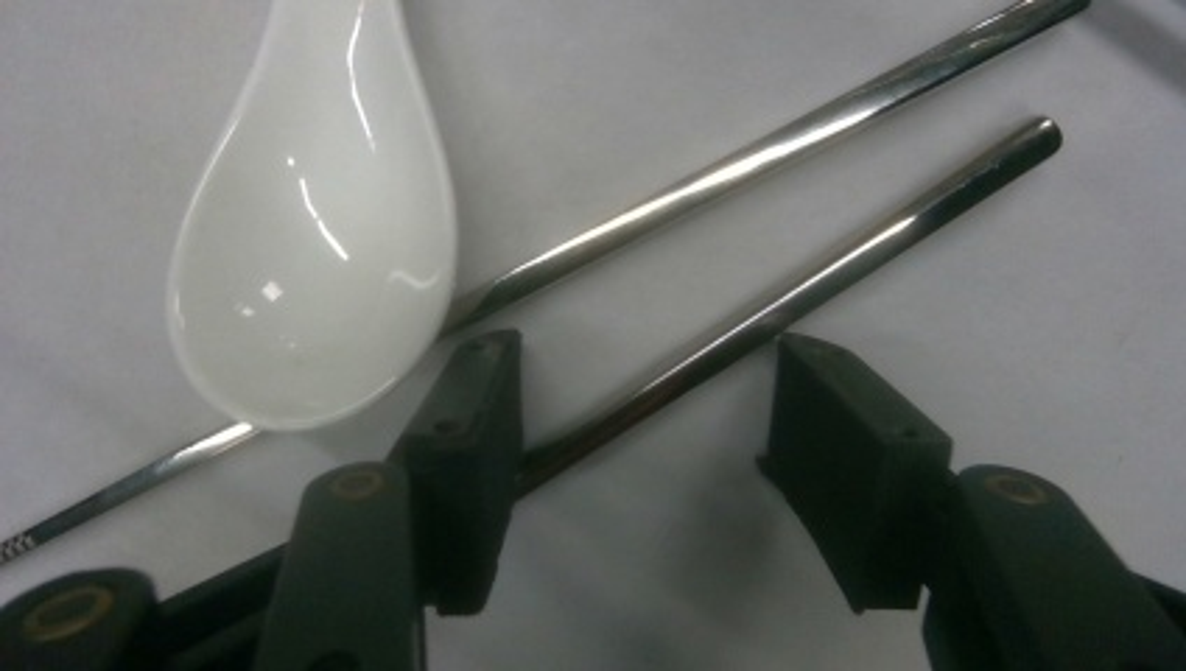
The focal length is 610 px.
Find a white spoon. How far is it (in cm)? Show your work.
Pixel: (317, 236)
Edges: (186, 215), (454, 215)
Size in pixels = 454 - 186 = 268 px
Physical size: about 4.8 cm
Depth = focal length * physical size / size in pixels = 610 * 4.8 / 268 = 10.9 cm
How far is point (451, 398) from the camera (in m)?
0.075
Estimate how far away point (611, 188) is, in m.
0.107
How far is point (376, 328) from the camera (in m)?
0.109
